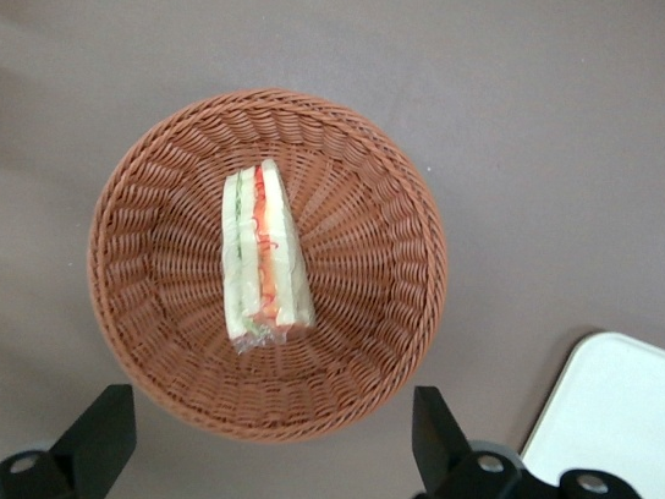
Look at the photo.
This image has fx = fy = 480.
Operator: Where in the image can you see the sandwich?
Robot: (263,258)
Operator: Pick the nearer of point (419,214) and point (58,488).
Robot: Point (58,488).
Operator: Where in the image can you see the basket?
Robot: (371,307)
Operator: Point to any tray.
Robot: (627,420)
